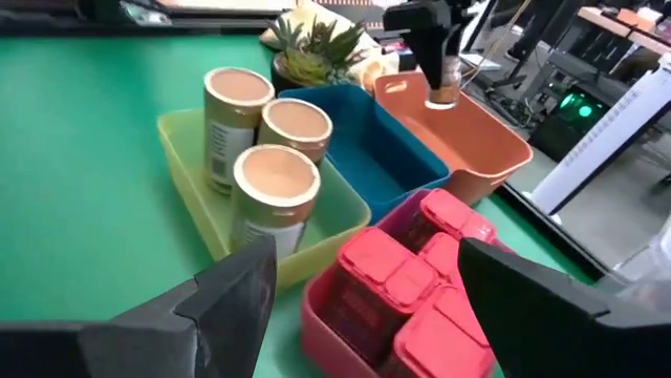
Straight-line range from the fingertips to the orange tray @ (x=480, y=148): 43.1cm.
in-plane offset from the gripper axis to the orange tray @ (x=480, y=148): Right: 19.0cm, down: 5.8cm.
